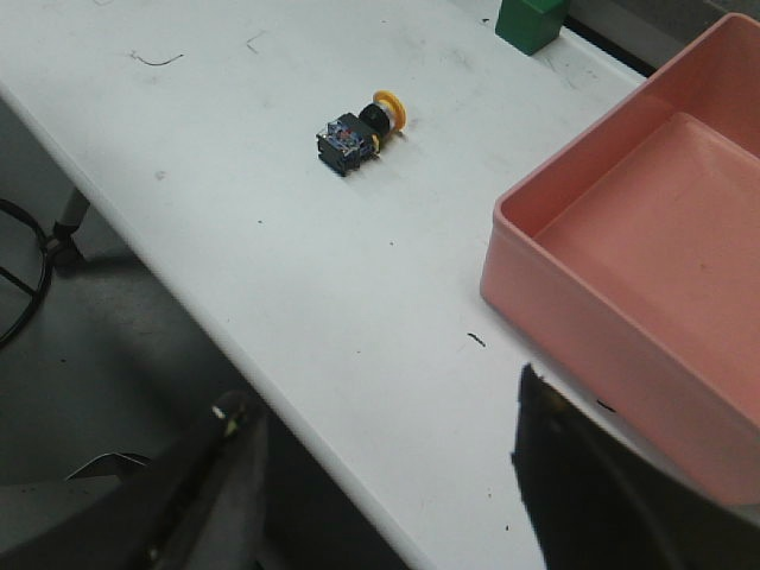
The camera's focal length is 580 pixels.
The pink bin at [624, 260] — how far ahead of the fingertips along the approach axis? Tell me briefly.
Roughly 13.4 in.
What side-to-side motion aligns the claw with the pink bin? Tell me briefly.
7.4 in to the right or so.
